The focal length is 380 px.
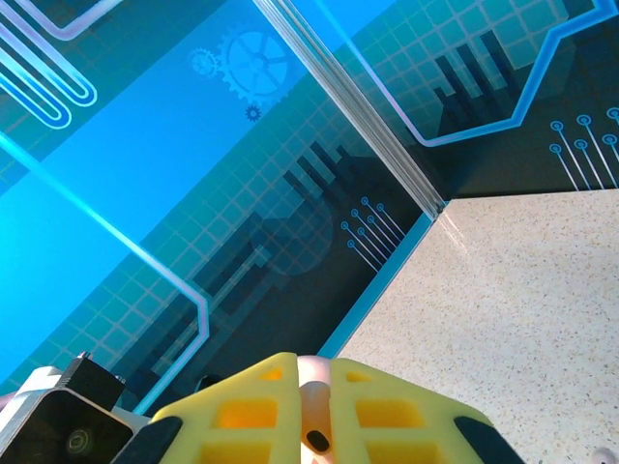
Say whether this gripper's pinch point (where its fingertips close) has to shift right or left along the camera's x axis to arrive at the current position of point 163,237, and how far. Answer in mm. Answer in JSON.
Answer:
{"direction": "left", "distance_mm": 261}

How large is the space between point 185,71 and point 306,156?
0.893 ft

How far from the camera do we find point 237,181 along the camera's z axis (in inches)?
28.30

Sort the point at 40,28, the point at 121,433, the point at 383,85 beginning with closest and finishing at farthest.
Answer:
the point at 121,433 < the point at 40,28 < the point at 383,85

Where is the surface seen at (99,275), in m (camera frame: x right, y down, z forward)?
(-0.353, 0.067, 0.626)

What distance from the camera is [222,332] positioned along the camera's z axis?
0.716 meters

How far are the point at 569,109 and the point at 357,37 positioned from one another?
1.207 ft

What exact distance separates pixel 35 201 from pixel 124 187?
12.9cm

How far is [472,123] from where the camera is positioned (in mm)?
654

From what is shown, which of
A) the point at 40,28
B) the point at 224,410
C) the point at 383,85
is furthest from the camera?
the point at 383,85

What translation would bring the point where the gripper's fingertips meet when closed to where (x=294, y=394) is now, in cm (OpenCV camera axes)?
(-0.4, -0.5, -2.2)

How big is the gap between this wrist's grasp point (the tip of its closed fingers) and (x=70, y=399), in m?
0.096

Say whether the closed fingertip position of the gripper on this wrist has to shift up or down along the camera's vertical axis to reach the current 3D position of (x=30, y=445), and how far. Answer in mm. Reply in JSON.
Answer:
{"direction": "down", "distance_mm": 32}

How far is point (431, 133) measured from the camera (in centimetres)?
74.1

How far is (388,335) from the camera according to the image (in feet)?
2.204

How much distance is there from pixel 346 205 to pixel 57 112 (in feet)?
1.788

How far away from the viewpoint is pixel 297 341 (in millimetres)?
781

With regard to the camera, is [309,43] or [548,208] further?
[309,43]

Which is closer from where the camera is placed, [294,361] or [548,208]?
[294,361]

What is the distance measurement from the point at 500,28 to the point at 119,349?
2.500 ft

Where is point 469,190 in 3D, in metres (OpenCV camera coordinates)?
(0.334, -0.095, 0.795)

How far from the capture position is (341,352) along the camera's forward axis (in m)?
0.734

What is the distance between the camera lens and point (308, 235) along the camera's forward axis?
2.572 feet

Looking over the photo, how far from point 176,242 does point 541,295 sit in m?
0.584

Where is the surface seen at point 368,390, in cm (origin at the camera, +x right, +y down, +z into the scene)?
(1.1, 3.0, 7.3)

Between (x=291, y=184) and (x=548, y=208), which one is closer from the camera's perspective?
(x=548, y=208)

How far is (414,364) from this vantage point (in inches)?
23.04
